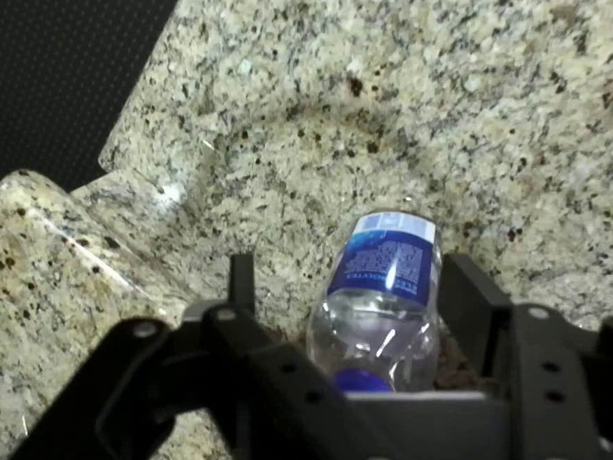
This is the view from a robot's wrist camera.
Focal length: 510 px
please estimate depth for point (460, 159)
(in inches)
About 13.2 in
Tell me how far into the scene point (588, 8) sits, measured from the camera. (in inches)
About 11.5 in
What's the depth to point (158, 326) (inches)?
About 4.5 in
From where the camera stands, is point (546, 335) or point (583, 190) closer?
Point (546, 335)
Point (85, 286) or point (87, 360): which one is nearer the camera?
Point (87, 360)
